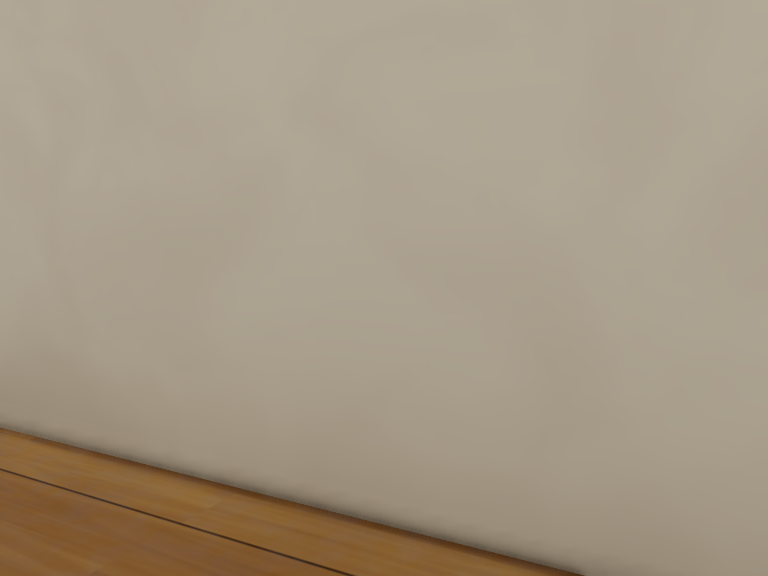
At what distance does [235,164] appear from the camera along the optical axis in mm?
1183

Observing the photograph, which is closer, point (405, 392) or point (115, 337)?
point (405, 392)

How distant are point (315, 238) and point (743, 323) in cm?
61.1

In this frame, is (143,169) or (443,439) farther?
(143,169)

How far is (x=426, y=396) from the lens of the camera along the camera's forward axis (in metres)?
1.055

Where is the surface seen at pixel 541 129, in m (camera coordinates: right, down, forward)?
(0.202, -0.203, 0.917)

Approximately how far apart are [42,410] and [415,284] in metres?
0.973

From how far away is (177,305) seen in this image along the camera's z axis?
1.295 metres

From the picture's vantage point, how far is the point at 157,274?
1311mm

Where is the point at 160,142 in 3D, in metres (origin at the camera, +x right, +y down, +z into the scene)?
(-0.395, -0.257, 1.263)

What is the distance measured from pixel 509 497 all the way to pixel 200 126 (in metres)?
0.776

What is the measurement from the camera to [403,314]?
105.7cm

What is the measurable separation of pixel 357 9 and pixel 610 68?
37.8 cm

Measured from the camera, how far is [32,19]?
1.395m

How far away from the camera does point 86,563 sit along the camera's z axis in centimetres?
102.7

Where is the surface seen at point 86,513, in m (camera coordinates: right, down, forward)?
(-0.494, 0.374, 1.187)

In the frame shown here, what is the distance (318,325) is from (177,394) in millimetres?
362

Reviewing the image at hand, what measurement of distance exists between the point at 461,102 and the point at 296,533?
68.7cm

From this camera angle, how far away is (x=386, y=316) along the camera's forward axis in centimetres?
107.2

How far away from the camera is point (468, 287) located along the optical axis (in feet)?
3.274

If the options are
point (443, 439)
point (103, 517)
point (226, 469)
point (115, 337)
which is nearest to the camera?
point (443, 439)

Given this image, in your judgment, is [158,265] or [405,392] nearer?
[405,392]

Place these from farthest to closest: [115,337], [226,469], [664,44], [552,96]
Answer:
[115,337]
[226,469]
[552,96]
[664,44]
